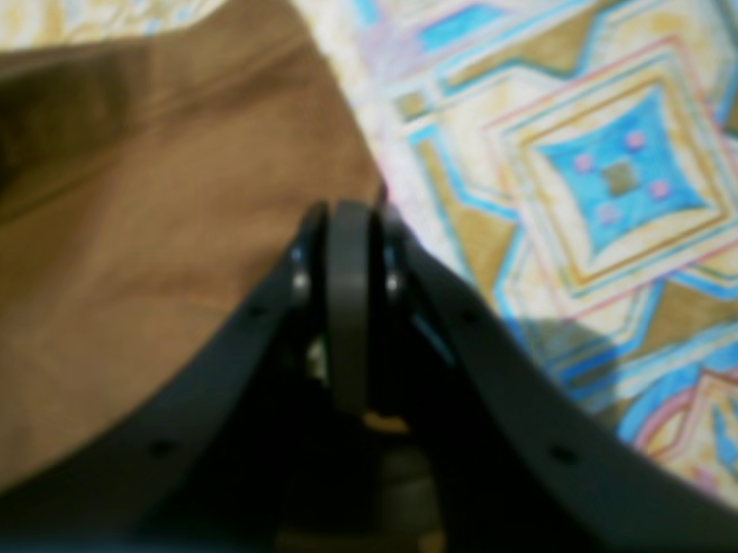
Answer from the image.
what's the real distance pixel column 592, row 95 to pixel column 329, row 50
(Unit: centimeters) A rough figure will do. I'd say 6cm.
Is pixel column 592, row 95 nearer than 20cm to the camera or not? Yes.
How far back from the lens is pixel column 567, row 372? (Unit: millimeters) I'd estimate 108mm.
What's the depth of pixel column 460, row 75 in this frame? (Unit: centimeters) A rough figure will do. 11cm or so.
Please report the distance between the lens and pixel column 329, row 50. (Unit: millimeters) It's 111mm away.
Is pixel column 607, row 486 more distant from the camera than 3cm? Yes.
